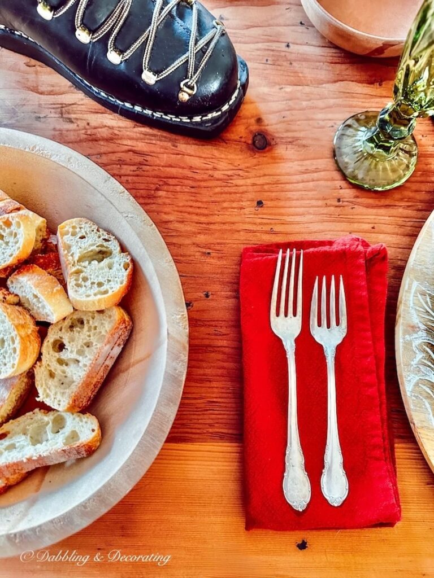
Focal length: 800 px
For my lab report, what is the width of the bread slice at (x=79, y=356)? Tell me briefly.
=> 0.052 m
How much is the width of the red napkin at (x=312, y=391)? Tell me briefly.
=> 0.103 m wide.
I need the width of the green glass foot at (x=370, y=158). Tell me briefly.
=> Somewhere near 0.069 m.
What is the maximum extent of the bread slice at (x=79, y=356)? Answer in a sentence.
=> I'd guess 0.088 m.
